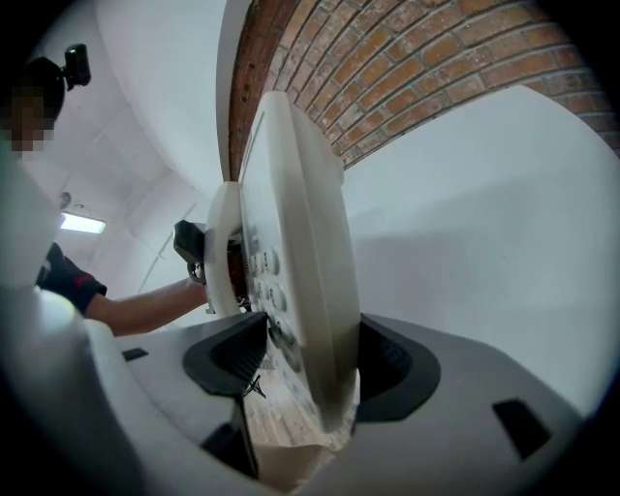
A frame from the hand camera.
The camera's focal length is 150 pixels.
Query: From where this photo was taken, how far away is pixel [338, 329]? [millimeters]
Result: 63
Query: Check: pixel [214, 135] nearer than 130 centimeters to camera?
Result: yes
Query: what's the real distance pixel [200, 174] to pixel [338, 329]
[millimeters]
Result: 2146
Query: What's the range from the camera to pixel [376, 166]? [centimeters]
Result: 44.0
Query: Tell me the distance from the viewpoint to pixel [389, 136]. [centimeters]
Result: 40.3
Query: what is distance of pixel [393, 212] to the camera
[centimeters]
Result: 33.9
